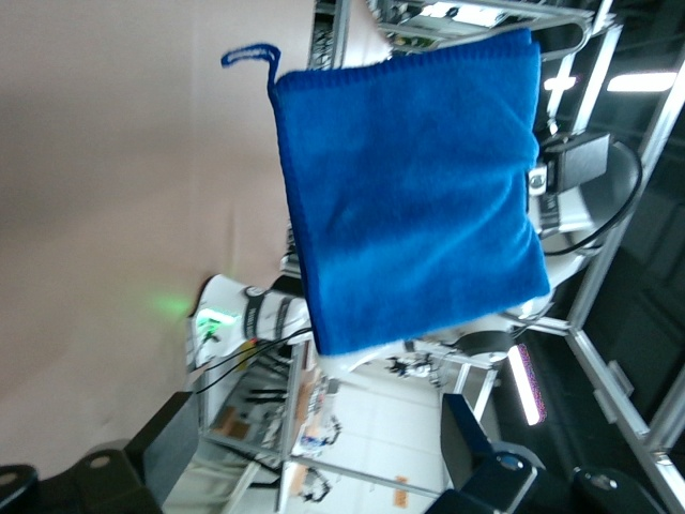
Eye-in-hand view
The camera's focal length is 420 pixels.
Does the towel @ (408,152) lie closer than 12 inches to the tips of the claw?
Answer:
Yes
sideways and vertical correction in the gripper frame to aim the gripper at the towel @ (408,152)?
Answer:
1.7 inches to the right and 4.5 inches up
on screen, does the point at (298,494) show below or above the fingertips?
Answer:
Below
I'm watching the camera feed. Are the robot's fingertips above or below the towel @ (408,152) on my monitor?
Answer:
Below
